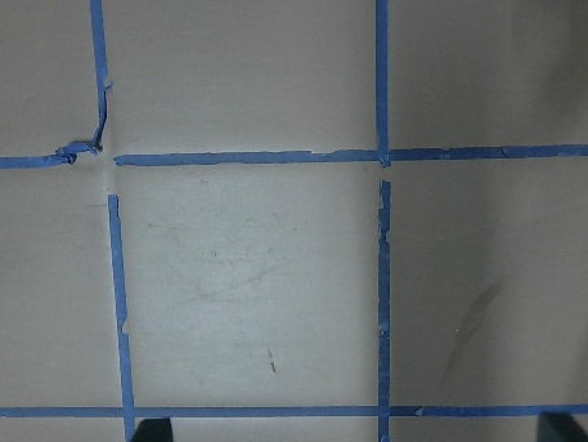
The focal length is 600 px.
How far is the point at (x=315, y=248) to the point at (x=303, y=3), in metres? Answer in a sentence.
The segment joining the point at (x=315, y=248) and the point at (x=303, y=3) has a length of 0.208 m.

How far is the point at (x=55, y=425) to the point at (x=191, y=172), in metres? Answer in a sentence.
The segment joining the point at (x=55, y=425) and the point at (x=191, y=172) has a length of 0.280 m.

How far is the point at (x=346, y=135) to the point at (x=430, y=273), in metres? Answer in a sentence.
The segment joining the point at (x=346, y=135) and the point at (x=430, y=273) has a length of 0.143 m.

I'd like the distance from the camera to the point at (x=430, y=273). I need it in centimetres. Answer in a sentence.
From the lens, the point at (x=430, y=273) is about 53.0 cm away.

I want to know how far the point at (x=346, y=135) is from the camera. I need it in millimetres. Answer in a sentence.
In this image, the depth of the point at (x=346, y=135) is roughly 512 mm.

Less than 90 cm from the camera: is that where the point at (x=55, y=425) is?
yes

